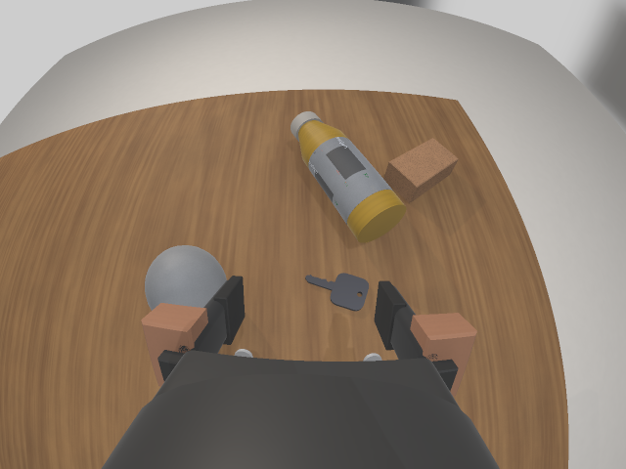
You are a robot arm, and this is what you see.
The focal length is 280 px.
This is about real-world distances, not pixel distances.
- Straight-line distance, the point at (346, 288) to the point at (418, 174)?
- 11.6 centimeters
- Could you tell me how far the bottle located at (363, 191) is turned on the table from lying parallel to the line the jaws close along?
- 61 deg
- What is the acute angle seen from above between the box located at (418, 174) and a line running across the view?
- 36 deg
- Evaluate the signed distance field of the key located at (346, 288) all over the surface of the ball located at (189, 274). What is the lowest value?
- 5.6 centimeters
